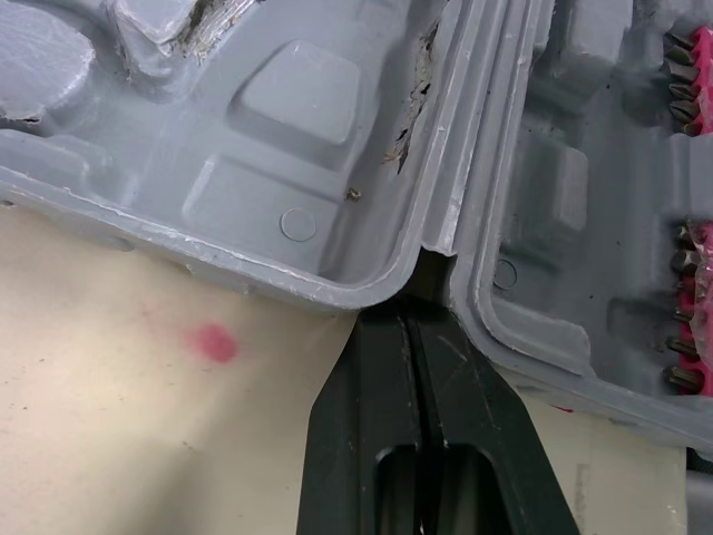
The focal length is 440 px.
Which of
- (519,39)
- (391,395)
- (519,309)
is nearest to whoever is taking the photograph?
(391,395)

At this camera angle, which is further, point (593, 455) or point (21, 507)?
point (593, 455)

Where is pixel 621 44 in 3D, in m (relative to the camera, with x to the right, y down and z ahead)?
(0.082, -0.071, 0.139)

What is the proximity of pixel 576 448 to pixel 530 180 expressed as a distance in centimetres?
6.7

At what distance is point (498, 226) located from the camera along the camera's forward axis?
0.086 m

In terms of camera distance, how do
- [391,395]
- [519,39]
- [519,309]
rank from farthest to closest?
[519,39] > [519,309] > [391,395]

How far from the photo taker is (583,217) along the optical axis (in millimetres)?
110

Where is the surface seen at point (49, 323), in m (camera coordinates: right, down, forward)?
(-0.061, 0.011, 0.083)

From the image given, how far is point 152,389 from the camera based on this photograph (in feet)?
0.279

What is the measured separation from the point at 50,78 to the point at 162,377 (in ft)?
0.205

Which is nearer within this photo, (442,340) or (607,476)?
(442,340)

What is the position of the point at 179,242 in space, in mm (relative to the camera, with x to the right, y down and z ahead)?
(-30, -4, 72)

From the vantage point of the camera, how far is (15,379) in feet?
0.262

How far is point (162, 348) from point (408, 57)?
90 mm

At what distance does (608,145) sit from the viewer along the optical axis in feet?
0.418

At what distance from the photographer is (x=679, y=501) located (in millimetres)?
106

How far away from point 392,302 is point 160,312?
0.153ft

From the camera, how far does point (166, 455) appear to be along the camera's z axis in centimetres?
8.3

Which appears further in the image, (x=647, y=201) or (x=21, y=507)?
(x=647, y=201)

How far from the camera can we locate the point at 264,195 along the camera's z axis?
9.3 cm

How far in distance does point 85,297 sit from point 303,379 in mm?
46

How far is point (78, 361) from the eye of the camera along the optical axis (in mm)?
83
